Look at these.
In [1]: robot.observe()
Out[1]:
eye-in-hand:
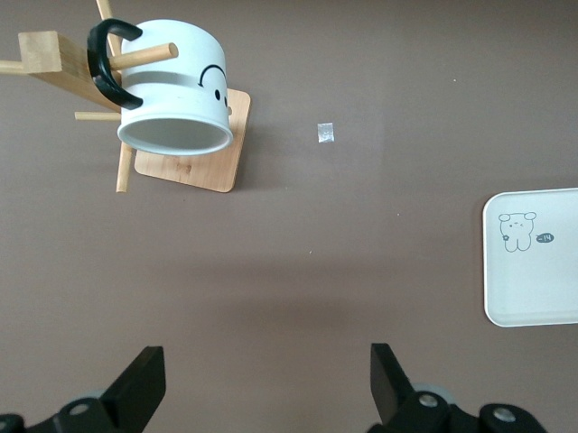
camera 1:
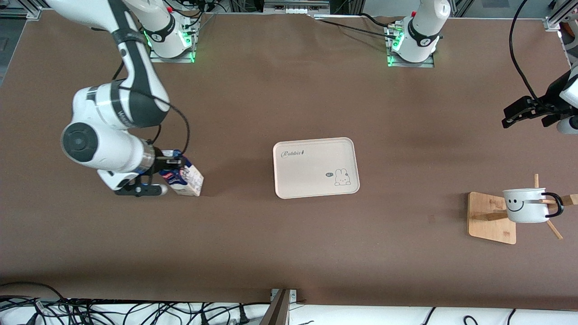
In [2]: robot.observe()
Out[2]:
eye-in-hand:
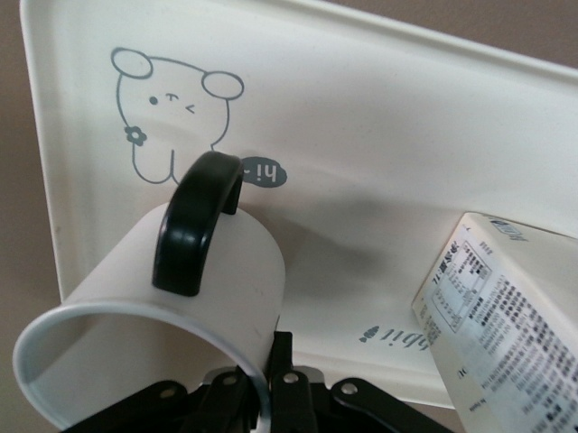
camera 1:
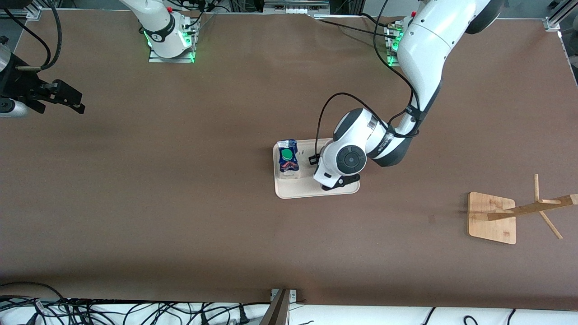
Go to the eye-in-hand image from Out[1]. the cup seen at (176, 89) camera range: 27 cm.
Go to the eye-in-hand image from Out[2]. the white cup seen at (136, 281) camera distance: 11 cm.
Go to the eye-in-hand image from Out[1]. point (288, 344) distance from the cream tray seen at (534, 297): 41 cm.
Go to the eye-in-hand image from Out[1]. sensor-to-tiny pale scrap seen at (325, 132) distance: 56 cm.
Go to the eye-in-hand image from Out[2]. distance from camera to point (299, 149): 17 cm.
